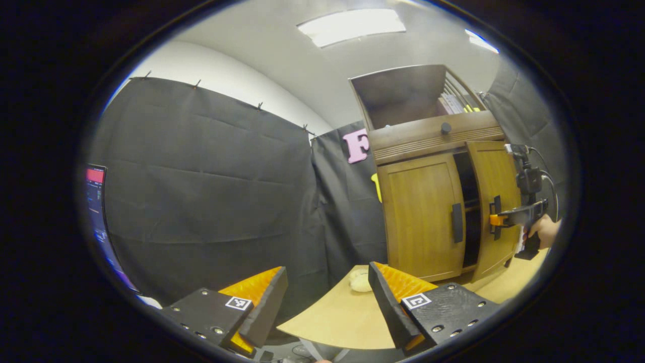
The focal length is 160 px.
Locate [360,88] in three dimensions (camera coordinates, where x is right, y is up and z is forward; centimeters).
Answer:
(22.8, 65.2, 78.9)

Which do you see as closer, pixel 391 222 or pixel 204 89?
pixel 391 222

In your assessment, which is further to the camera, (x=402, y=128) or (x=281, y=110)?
(x=281, y=110)

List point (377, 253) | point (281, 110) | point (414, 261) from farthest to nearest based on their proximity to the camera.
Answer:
point (281, 110) > point (377, 253) > point (414, 261)

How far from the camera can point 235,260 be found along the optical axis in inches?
27.25

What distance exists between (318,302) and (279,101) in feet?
7.325

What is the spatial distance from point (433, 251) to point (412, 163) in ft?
1.306

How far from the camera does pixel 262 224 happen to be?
0.914 meters

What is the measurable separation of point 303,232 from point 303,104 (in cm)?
211.4

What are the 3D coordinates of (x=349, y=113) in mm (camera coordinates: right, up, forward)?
(516, 1528, 2729)

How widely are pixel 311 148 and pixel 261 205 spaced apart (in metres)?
0.935

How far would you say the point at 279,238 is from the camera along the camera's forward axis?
0.969 m

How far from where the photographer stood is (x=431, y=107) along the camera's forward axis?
2.561 ft

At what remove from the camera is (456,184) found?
44.3 cm

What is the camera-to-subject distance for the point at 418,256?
0.483 meters

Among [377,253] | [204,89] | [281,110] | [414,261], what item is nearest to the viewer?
[414,261]

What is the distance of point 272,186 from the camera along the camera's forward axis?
1.078 m

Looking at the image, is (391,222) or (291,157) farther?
(291,157)

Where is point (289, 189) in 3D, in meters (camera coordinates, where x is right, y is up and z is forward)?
(-0.243, -0.043, 1.205)

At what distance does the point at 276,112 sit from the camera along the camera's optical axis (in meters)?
1.603

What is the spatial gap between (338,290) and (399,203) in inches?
23.41

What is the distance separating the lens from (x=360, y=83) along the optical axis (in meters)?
0.748

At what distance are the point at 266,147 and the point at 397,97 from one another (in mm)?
1024
